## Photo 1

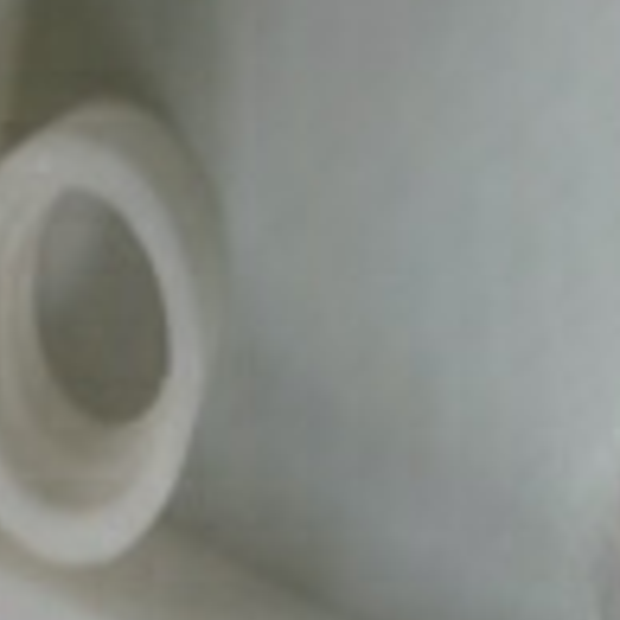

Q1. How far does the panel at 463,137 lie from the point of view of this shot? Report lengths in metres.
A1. 0.157

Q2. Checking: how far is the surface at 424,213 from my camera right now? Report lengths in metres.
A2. 0.158

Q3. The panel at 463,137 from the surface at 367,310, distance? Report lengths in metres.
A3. 0.022

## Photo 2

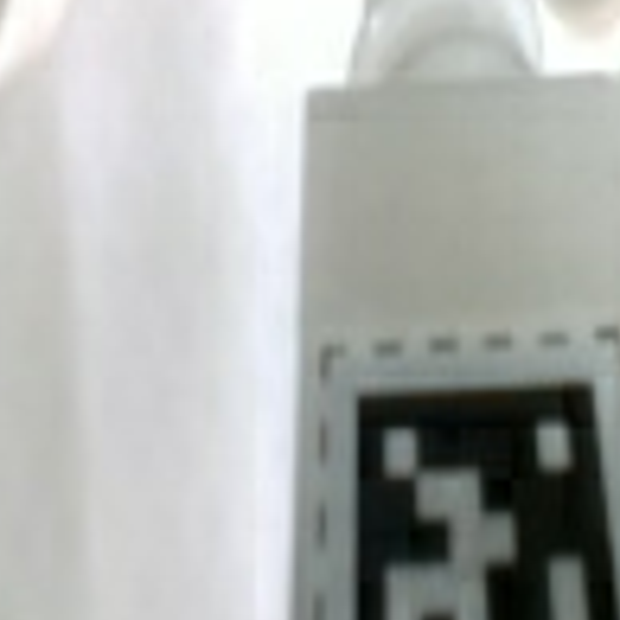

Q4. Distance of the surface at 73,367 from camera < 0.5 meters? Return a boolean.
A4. True

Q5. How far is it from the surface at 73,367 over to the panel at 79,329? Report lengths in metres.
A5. 0.005

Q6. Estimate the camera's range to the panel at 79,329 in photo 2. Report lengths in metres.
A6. 0.216

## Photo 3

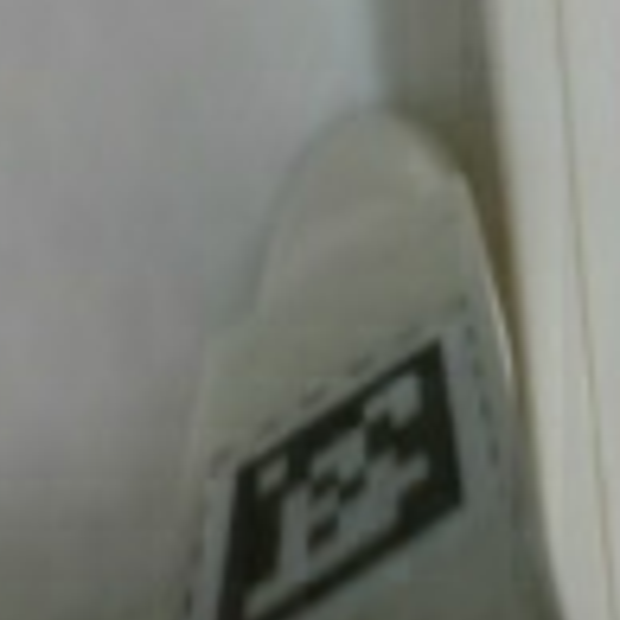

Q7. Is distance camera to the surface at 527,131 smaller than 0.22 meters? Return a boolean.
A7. True

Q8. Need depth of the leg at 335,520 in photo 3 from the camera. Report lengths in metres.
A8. 0.080

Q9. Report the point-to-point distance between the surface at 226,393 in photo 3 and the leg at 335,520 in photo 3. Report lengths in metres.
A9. 0.027

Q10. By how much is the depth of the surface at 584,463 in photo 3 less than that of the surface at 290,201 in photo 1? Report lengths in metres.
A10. 0.038

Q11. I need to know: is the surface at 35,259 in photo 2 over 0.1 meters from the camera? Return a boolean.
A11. True

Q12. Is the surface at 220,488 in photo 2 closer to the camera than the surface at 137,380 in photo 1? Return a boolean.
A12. False

